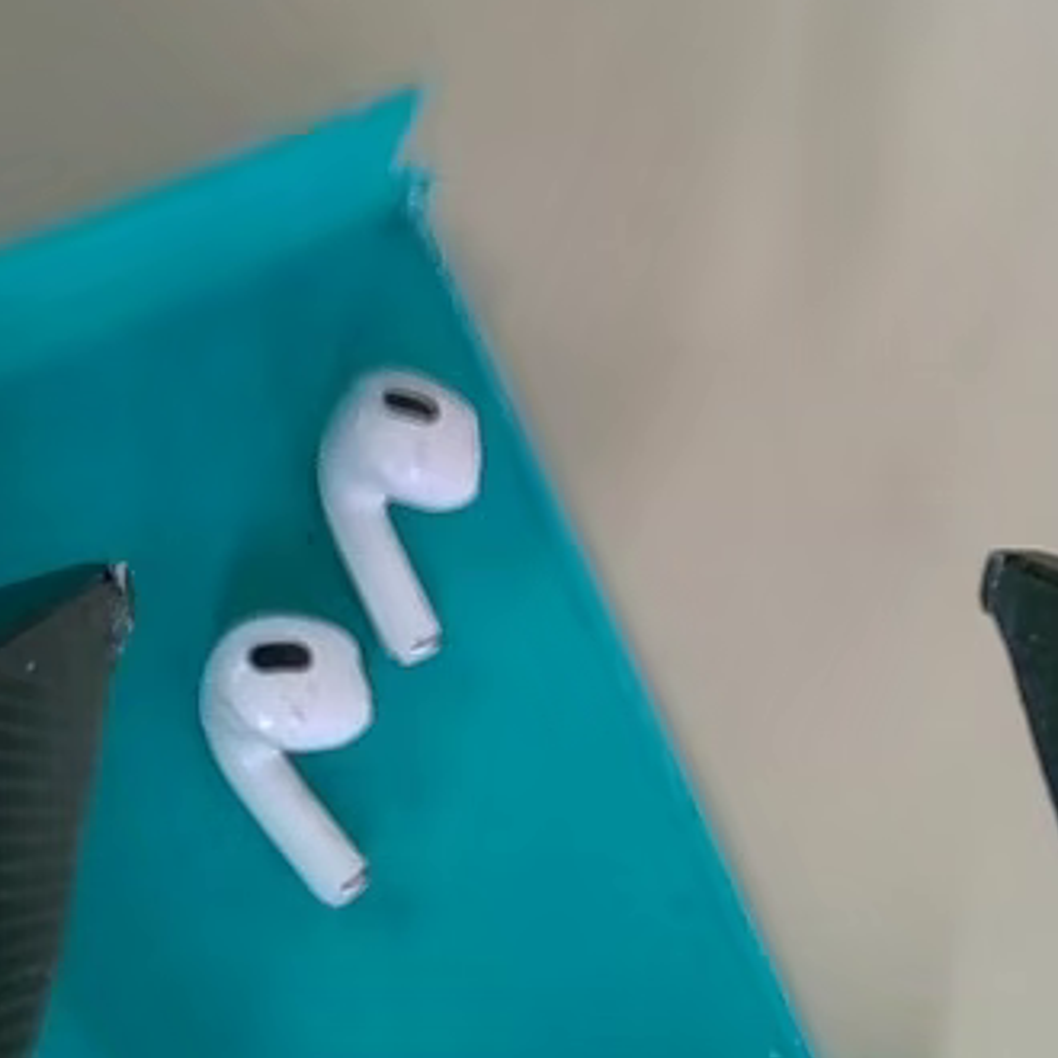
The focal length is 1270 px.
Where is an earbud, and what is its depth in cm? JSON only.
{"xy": [402, 431], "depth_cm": 14.8}
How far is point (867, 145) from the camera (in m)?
0.170
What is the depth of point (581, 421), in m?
0.161
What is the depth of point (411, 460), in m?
0.149
